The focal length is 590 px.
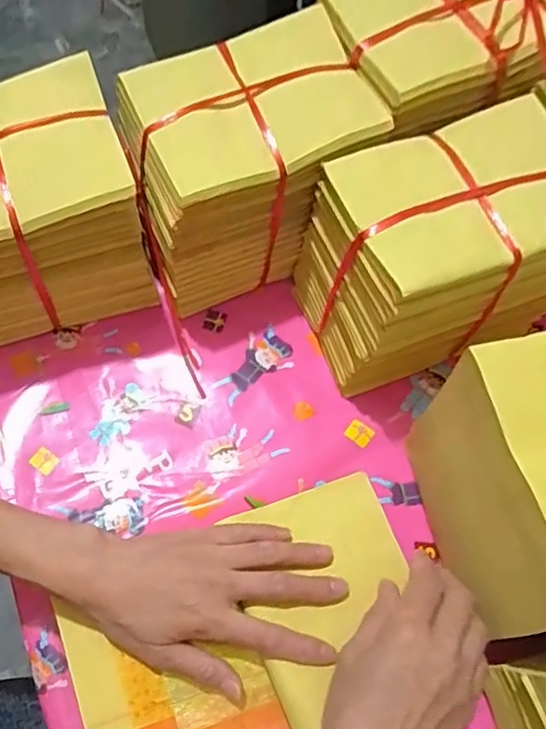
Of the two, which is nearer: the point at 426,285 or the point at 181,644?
the point at 181,644

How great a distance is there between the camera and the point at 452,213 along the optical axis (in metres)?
0.43

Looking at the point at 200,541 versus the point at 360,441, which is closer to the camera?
the point at 200,541

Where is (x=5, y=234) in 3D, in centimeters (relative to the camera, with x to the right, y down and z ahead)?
(-18.1, -8.4, 39.7)

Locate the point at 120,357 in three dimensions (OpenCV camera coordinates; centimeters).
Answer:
(-13.4, -0.3, 50.7)

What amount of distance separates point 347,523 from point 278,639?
93mm

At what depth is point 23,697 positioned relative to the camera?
1.676ft

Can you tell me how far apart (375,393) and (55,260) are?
0.28 meters

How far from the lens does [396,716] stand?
294 mm

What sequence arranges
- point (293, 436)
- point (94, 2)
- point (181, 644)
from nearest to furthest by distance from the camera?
point (181, 644) → point (293, 436) → point (94, 2)

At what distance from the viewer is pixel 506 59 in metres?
0.48

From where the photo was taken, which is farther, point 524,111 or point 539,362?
point 524,111

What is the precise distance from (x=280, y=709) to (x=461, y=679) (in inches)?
4.57

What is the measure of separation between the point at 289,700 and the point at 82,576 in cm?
15.3

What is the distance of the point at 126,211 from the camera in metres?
0.42

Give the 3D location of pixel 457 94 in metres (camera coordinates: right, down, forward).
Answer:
(0.123, -0.181, 0.482)

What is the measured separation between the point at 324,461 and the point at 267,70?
0.29 metres

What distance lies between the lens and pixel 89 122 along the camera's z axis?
0.43m

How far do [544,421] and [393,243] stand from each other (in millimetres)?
149

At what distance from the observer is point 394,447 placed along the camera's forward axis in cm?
49.5

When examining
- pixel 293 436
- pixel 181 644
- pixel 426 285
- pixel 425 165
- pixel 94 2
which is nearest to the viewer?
pixel 181 644

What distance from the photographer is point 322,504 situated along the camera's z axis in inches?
16.07

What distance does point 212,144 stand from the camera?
1.511ft
